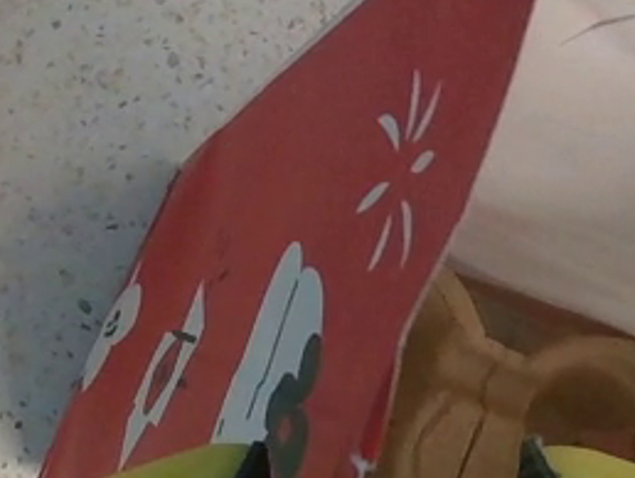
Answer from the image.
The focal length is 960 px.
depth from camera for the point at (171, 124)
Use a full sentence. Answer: Relative to the camera, the point at (171, 124) sits at a depth of 32 centimeters.
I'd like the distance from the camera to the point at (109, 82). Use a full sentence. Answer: The camera sees the point at (109, 82) at a depth of 32 centimeters.
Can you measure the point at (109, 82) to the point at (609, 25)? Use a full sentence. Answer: As the crow flies, the point at (109, 82) to the point at (609, 25) is 23 centimeters.
